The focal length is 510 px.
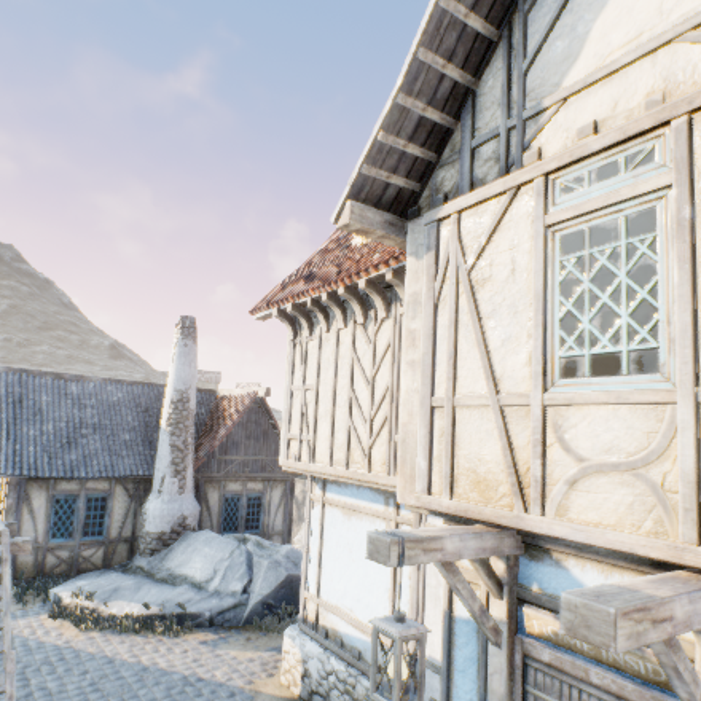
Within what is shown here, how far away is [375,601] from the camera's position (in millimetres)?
7830

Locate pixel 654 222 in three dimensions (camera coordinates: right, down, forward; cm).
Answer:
(203, -85, 375)

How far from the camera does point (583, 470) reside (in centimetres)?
384

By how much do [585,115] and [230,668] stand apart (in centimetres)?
1043

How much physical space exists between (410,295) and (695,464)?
9.84 feet

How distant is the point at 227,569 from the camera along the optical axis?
1286 centimetres

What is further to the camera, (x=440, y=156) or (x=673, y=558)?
(x=440, y=156)

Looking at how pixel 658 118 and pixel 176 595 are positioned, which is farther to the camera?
pixel 176 595

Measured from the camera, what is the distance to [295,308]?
9.10 meters

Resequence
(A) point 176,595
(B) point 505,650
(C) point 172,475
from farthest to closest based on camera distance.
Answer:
(C) point 172,475, (A) point 176,595, (B) point 505,650

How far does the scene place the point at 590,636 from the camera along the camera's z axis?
7.82 ft

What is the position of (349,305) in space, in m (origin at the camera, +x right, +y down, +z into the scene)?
(-0.05, -0.72, 8.47)

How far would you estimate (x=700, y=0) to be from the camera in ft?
13.0

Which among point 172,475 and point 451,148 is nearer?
point 451,148

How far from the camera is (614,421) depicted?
12.3 feet

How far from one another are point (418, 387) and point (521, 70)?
3112 mm

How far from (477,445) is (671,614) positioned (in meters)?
2.10

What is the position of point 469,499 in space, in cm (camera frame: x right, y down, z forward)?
(103, 133, 458)

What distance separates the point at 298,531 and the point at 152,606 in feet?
118

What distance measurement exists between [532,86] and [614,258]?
6.78 feet

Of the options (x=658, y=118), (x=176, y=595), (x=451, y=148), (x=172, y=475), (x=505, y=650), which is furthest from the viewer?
(x=172, y=475)

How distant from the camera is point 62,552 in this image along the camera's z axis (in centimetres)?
1352

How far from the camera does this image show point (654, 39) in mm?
4154
